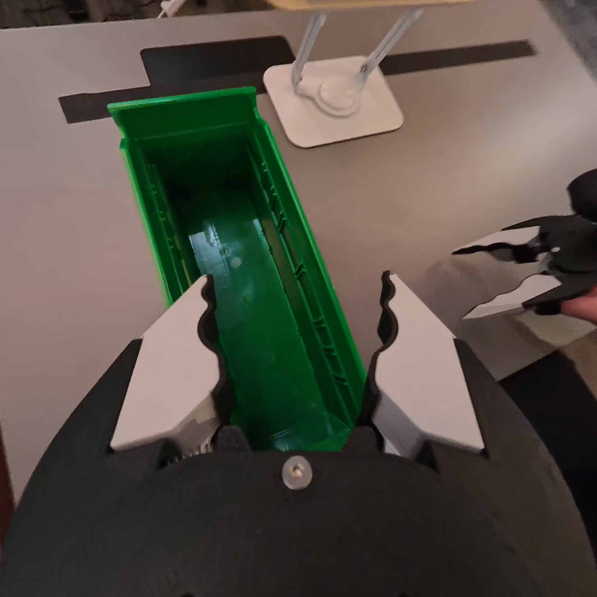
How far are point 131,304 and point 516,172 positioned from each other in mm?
696

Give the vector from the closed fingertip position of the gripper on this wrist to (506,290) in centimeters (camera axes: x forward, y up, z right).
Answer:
(26.3, -0.3, 34.4)

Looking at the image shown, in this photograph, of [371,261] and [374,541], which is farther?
[371,261]

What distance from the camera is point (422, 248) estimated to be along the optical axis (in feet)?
1.34

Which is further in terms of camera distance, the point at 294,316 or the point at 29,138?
the point at 29,138

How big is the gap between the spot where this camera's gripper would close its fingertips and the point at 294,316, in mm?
128

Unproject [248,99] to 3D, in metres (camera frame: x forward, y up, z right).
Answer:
(0.202, 0.160, -0.040)

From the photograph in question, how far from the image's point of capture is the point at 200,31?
43.5 centimetres

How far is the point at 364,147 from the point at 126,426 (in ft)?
1.65

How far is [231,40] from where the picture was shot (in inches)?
17.41

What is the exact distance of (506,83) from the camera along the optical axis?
533mm

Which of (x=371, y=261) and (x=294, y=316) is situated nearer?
(x=294, y=316)

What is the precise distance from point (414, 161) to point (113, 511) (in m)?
0.55

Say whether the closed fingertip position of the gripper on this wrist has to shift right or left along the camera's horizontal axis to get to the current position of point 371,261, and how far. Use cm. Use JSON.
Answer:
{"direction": "right", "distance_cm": 11.3}

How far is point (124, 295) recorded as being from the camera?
321 mm

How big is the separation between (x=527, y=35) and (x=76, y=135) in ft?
3.14

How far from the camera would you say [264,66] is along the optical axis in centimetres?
44.1

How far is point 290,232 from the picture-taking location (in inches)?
8.59

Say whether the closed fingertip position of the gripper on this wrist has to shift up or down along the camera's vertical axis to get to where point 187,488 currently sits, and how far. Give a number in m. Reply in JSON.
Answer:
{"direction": "down", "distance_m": 0.051}

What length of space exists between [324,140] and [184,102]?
0.957ft

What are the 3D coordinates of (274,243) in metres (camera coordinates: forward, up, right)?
(0.266, 0.059, -0.026)

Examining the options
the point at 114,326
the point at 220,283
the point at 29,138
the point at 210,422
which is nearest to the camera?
the point at 210,422

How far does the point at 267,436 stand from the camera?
0.24 meters

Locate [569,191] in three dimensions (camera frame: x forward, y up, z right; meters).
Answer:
(0.236, 0.101, 0.256)

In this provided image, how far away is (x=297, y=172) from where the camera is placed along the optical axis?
40.3cm

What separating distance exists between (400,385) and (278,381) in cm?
20.4

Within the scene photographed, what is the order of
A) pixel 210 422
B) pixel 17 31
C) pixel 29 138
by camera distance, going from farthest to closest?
1. pixel 17 31
2. pixel 29 138
3. pixel 210 422
